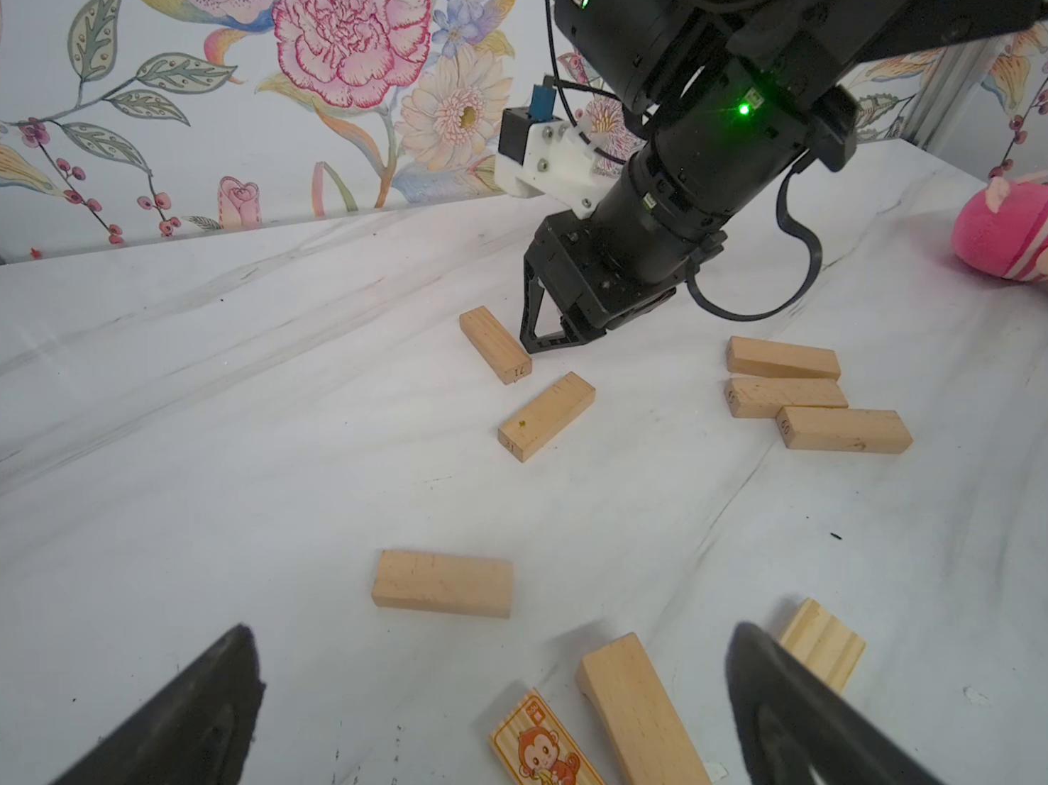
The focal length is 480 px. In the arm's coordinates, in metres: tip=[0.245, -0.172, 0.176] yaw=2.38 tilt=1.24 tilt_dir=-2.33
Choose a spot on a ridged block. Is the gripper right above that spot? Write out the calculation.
Ridged block: pixel (822, 642)
Spot straight below the gripper: (495, 781)
Offset right in the image: about 0.162 m
Offset up in the image: about 0.047 m
Image right, in the arm's axes = (cos(yaw), sin(yaw)) = (cos(2.38), sin(2.38)) = (-0.724, 0.690)
Image up, in the arm's axes = (-sin(yaw), cos(yaw)) = (-0.690, -0.724)
Move = offset right * image right + offset up * image up = 0.162 * (-0.724, 0.690) + 0.047 * (-0.690, -0.724) = (-0.150, 0.078) m
New position = tip + move = (0.245, -0.172) + (-0.150, 0.078) = (0.095, -0.094) m
Distance to move = sqrt((-0.150)^2 + 0.078^2) = 0.169 m
Lined up (within 0.02 m)? 0.169 >= 0.02, so no
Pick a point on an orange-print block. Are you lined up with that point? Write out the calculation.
Orange-print block: pixel (545, 759)
Spot straight below the gripper: (495, 781)
Offset right in the image: about 0.021 m
Offset up in the image: about 0.005 m
Image right, in the arm's axes = (cos(yaw), sin(yaw)) = (cos(2.38), sin(2.38)) = (-0.724, 0.690)
Image up, in the arm's axes = (-sin(yaw), cos(yaw)) = (-0.690, -0.724)
Move = offset right * image right + offset up * image up = 0.021 * (-0.724, 0.690) + 0.005 * (-0.690, -0.724) = (-0.019, 0.011) m
New position = tip + move = (0.245, -0.172) + (-0.019, 0.011) = (0.226, -0.161) m
Distance to move = sqrt((-0.019)^2 + 0.011^2) = 0.022 m
Lined up (within 0.02 m)? 0.022 >= 0.02, so no
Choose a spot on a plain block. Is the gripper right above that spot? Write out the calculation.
Plain block: pixel (641, 720)
Spot straight below the gripper: (495, 781)
Offset right in the image: about 0.063 m
Offset up in the image: about 0.015 m
Image right, in the arm's axes = (cos(yaw), sin(yaw)) = (cos(2.38), sin(2.38)) = (-0.724, 0.690)
Image up, in the arm's axes = (-sin(yaw), cos(yaw)) = (-0.690, -0.724)
Move = offset right * image right + offset up * image up = 0.063 * (-0.724, 0.690) + 0.015 * (-0.690, -0.724) = (-0.056, 0.033) m
New position = tip + move = (0.245, -0.172) + (-0.056, 0.033) = (0.189, -0.139) m
Distance to move = sqrt((-0.056)^2 + 0.033^2) = 0.065 m
Lined up (within 0.02 m)? 0.065 >= 0.02, so no
